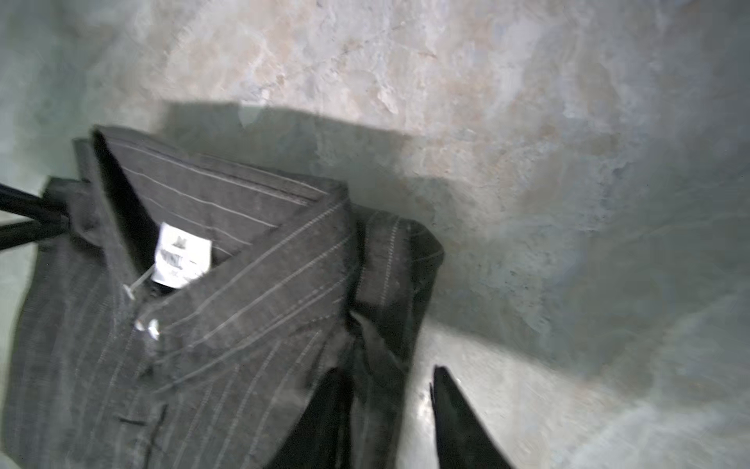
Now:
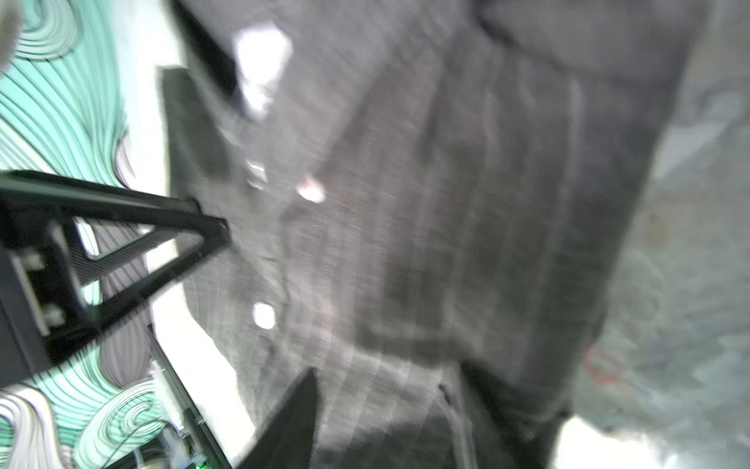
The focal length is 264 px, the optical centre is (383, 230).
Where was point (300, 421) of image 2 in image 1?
on the gripper
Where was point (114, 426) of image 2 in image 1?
out of view
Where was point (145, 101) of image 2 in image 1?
out of view
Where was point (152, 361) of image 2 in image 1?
out of view
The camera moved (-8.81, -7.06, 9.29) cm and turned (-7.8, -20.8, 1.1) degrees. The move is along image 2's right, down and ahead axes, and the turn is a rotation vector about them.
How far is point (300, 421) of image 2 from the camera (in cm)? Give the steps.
In image 1: it moves with the camera, so can't triangulate
Depth by eye ≈ 7.2 cm
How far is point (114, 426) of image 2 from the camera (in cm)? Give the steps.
In image 1: out of view, so can't triangulate
Depth by eye ≈ 54.5 cm
